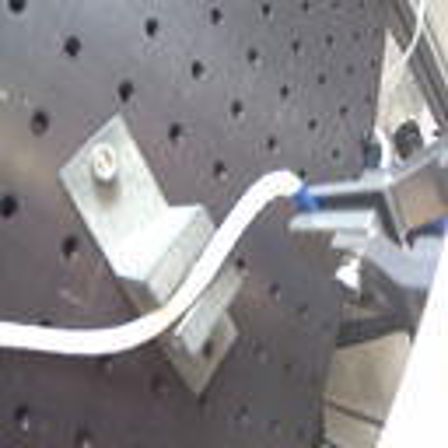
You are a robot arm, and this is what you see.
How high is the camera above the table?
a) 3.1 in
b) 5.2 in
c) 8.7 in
b
